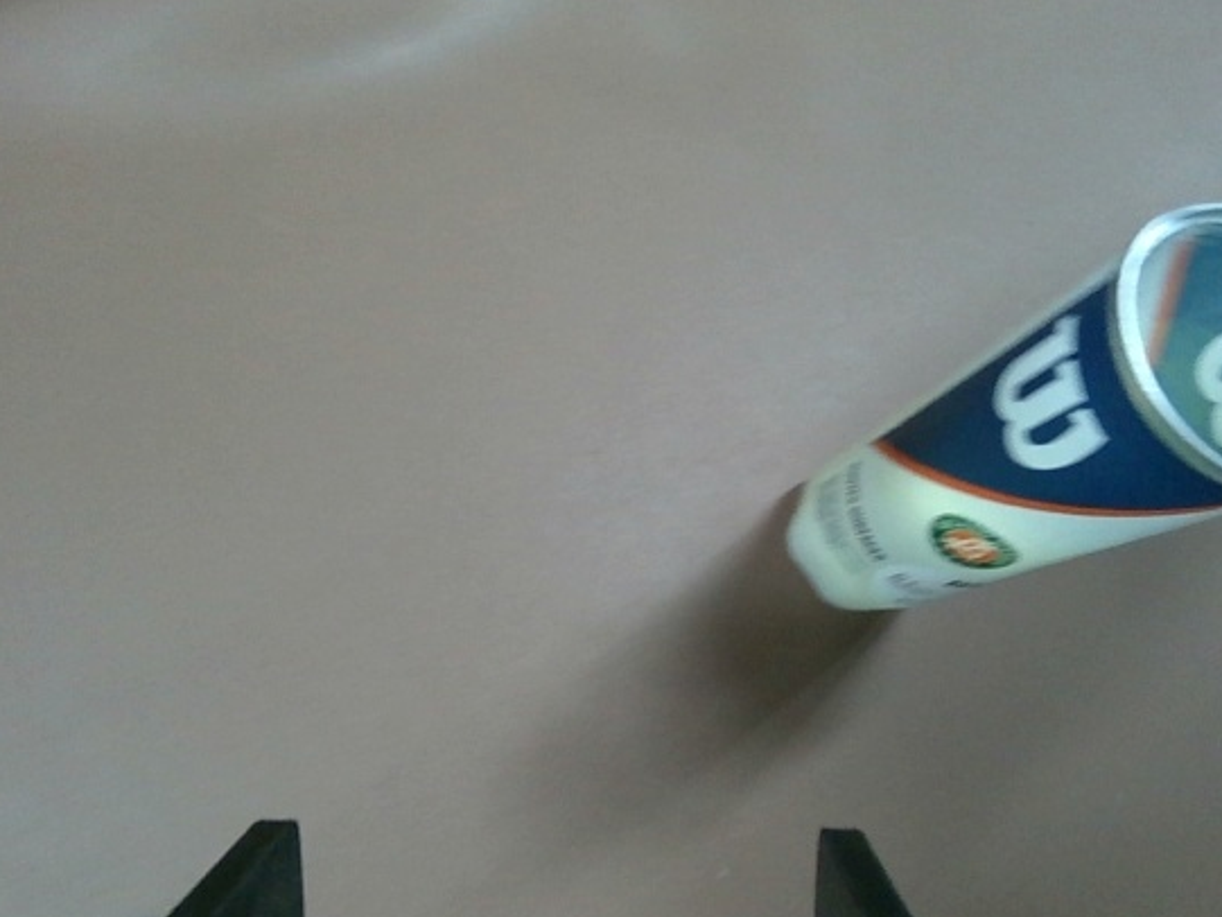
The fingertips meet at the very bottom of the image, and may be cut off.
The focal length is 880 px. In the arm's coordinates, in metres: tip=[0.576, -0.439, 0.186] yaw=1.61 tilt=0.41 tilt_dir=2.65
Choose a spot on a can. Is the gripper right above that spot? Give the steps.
Can: at (1051, 446)
Spot straight below the gripper: (488, 827)
Error right in the picture ≈ 0.133 m
Error up in the picture ≈ 0.101 m
Picture right, in the arm's axes = (cos(yaw), sin(yaw)) = (cos(1.61), sin(1.61)) = (-0.039, 0.999)
Picture up, in the arm's axes = (-sin(yaw), cos(yaw)) = (-0.999, -0.039)
Move = error right · picture right + error up · picture up = 0.133 · (-0.039, 0.999) + 0.101 · (-0.999, -0.039) = (-0.106, 0.129) m
New position = tip + move = (0.576, -0.439) + (-0.106, 0.129) = (0.470, -0.310) m
Distance to move = √((-0.106)² + 0.129²) = 0.167 m
Lined up (within 0.02 m)? 0.167 ≥ 0.02, so no
